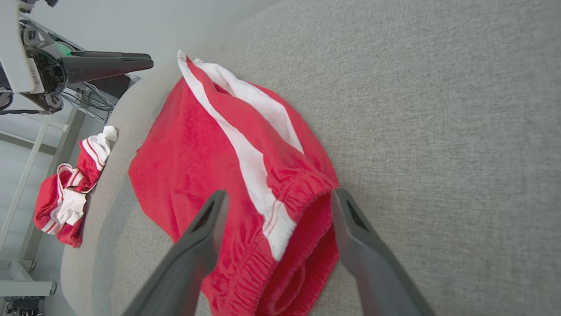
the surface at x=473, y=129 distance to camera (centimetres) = 14
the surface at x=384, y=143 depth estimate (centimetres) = 16
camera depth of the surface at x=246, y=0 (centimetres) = 60
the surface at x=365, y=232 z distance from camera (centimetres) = 8
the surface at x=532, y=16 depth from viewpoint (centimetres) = 14
